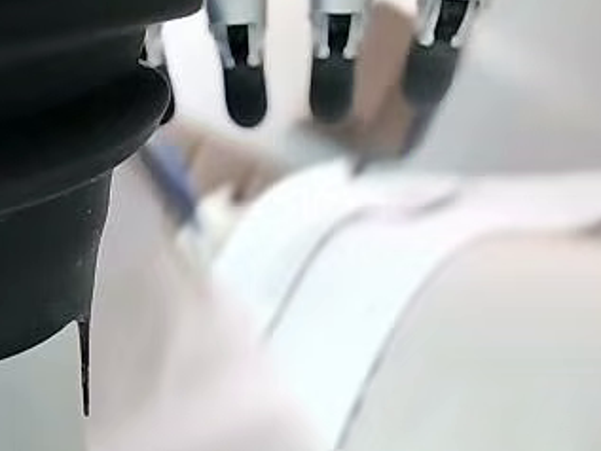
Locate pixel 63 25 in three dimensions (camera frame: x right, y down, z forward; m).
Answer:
(-0.022, -0.018, 0.055)

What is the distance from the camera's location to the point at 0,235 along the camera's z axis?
2.44 inches

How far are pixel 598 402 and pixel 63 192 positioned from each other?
41.4 cm

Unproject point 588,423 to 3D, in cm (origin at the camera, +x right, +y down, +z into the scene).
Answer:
(18.4, 12.8, 39.2)

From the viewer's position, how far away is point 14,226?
0.204 feet

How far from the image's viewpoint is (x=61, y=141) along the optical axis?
0.06 metres

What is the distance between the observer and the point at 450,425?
1.428 feet

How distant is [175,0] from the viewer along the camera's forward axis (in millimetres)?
69

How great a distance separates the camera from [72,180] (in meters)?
0.06

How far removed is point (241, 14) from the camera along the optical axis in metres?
0.19

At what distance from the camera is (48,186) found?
6.0 centimetres

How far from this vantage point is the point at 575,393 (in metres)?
0.41

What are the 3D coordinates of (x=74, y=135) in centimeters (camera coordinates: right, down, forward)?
(-2.4, -1.0, 6.1)
